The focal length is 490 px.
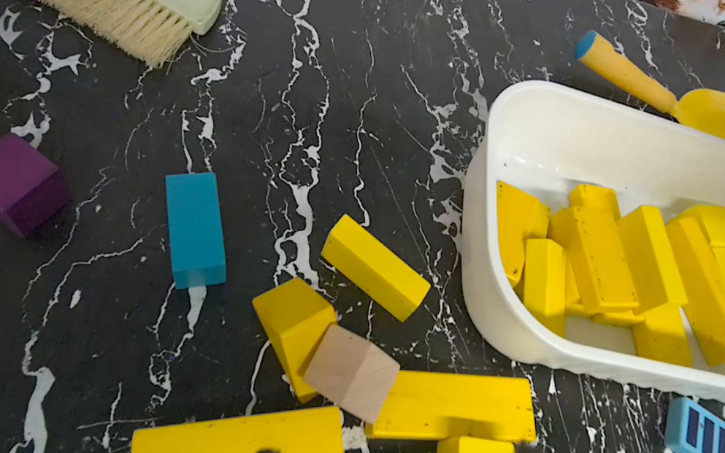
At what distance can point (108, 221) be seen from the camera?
27.1 cm

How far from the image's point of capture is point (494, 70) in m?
0.387

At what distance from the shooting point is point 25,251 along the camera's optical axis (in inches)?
10.06

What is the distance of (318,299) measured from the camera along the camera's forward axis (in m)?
0.256

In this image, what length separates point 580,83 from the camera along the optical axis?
1.334ft

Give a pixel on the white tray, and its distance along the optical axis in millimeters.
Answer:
(551,136), 323 millimeters

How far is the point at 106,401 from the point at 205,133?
0.476 ft

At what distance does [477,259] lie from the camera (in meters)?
0.258

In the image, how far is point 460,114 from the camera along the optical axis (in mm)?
359

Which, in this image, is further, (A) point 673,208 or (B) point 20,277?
(A) point 673,208

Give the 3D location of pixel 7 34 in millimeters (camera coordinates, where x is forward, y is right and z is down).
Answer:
(301, -207, -107)

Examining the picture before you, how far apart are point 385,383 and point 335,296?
0.197ft

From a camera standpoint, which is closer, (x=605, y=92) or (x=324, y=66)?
(x=324, y=66)

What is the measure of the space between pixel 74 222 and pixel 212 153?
0.256 feet

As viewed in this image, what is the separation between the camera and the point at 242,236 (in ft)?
0.929

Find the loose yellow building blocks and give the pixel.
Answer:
[240, 452]

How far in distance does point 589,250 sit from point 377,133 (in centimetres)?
15.4

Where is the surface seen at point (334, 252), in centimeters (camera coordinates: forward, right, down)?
(27.6, -1.4, 1.2)

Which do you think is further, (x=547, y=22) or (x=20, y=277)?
(x=547, y=22)
